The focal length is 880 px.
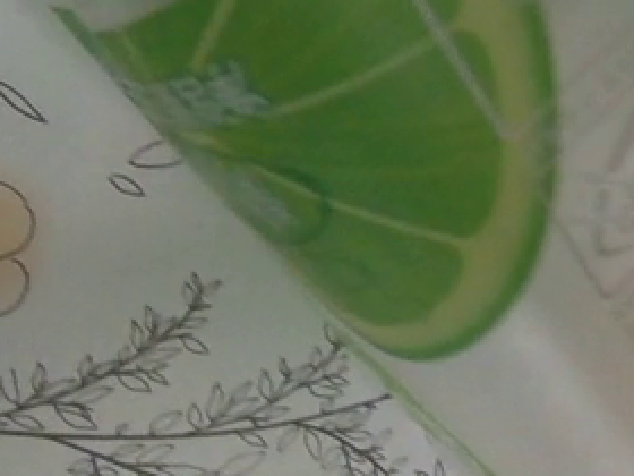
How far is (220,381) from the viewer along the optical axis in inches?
4.77

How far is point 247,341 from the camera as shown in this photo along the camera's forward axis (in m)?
0.12

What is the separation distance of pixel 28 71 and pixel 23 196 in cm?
1.4

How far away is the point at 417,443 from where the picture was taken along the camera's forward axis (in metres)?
0.14

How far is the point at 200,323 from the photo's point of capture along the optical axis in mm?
117

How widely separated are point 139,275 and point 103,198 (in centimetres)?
1.1

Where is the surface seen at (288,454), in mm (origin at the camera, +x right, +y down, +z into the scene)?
(-4, 32, 129)

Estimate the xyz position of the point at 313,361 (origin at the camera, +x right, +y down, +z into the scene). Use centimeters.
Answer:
(0.0, 1.8, 12.7)

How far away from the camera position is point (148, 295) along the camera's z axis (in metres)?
0.11

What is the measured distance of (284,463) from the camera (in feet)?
0.42

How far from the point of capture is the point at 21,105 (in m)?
0.10

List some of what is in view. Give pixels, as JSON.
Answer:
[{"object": "green-labelled bottle", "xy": [535, 146]}]

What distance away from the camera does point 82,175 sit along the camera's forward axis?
10.5 centimetres
